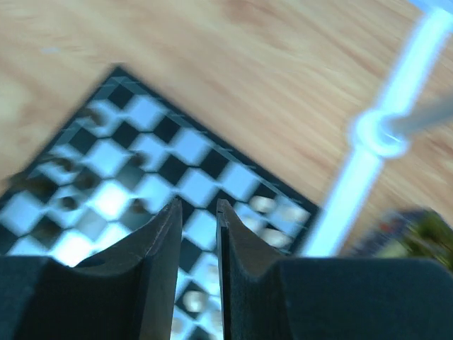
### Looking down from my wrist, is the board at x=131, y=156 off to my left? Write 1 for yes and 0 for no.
1

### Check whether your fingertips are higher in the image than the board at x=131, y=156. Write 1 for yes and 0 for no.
0.

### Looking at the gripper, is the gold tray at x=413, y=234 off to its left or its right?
It's right for the gold tray.

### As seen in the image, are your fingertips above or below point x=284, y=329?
The fingertips appear above point x=284, y=329 in the image.

